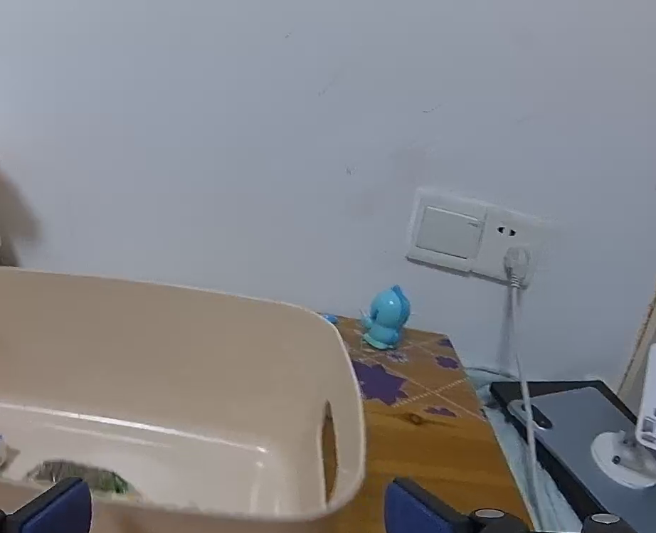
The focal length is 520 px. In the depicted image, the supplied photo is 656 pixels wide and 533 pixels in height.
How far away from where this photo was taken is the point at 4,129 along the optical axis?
1.864 ft

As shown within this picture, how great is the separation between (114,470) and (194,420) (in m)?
0.072

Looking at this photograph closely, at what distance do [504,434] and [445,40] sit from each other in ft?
1.488

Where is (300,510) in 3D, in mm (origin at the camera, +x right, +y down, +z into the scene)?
(-14, 151, 307)

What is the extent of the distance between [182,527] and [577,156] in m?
0.630

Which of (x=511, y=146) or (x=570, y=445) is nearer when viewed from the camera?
(x=570, y=445)

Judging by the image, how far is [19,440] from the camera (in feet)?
1.057

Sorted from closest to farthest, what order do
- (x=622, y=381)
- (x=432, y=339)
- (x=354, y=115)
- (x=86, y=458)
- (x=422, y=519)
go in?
(x=422, y=519)
(x=86, y=458)
(x=354, y=115)
(x=432, y=339)
(x=622, y=381)

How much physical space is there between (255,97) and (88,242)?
27.3 cm

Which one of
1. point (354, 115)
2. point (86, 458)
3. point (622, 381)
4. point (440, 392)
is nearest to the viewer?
point (86, 458)

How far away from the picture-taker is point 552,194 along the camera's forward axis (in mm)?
633

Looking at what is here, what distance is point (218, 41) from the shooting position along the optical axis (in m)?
0.560

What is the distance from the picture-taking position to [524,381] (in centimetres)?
55.6

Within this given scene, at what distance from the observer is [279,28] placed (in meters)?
0.560

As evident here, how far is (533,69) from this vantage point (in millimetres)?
584

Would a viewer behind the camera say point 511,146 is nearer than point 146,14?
No

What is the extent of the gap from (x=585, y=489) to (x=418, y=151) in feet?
1.349

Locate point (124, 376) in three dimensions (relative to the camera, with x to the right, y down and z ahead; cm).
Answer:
(-14.6, 7.8, 35.9)

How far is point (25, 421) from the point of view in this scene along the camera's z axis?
0.342 meters

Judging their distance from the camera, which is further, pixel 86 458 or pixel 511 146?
pixel 511 146

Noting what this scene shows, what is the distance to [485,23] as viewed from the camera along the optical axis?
565 mm

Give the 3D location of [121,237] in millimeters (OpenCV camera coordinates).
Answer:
(-251, -41, 623)

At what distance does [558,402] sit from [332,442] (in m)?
0.447
